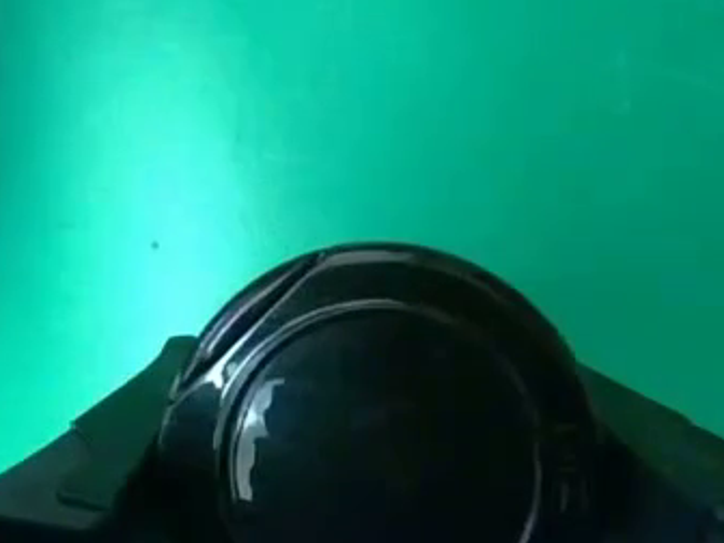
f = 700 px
What is the Euclidean distance between the spot at pixel 602,173 and the spot at pixel 707,503?
Options: 5.5 in | 10.7 in
5.5 in
From the camera, how far is the spot at pixel 434,488?
Options: 1.6 in | 0.9 in | 2.7 in | 0.5 in
2.7 in
From where the camera sits, does the spot at pixel 602,173 lie nearer than the spot at pixel 707,503?
Options: No | Yes
No
